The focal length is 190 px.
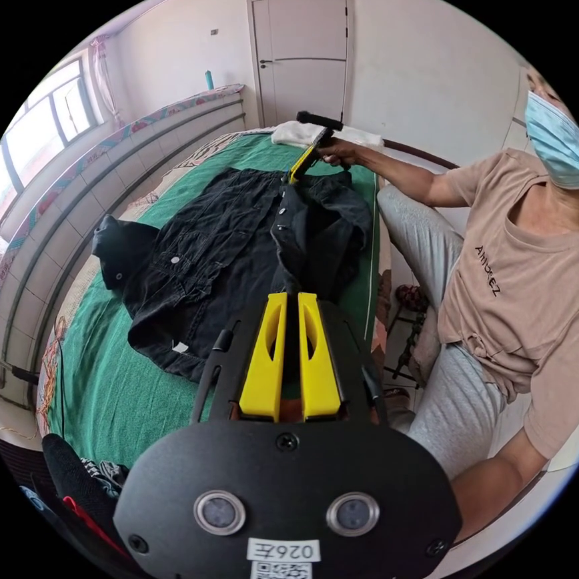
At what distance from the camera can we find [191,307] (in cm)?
38.3

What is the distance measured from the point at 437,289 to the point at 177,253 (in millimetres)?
776

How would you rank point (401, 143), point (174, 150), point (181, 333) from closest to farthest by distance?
1. point (181, 333)
2. point (174, 150)
3. point (401, 143)

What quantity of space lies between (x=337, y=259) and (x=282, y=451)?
15.71 inches

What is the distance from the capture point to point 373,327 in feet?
1.211

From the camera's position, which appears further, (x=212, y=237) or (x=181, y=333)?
(x=212, y=237)

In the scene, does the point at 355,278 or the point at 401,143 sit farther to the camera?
the point at 401,143

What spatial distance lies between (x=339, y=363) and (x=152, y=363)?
17.45 inches

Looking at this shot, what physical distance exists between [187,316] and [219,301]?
8.0 centimetres

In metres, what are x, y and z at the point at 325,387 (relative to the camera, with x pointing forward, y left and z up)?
(0.067, -0.014, -0.038)

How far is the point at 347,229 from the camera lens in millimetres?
440

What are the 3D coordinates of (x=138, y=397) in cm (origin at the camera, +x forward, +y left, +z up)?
(29.8, 34.6, -23.9)

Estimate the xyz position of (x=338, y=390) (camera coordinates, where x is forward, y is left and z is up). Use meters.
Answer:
(0.066, -0.019, -0.040)

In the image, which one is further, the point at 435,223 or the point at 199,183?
the point at 199,183

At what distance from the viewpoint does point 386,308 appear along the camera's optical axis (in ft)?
1.322

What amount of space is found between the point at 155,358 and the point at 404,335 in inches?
39.03

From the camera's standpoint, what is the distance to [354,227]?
17.74 inches

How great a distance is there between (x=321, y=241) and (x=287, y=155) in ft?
2.174

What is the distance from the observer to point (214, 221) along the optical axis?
54.6 centimetres

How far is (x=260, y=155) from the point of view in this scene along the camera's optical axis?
2.628 ft

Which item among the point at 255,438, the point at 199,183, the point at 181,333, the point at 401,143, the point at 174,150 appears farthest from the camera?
the point at 401,143

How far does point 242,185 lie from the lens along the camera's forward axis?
24.49 inches

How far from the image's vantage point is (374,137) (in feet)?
2.647
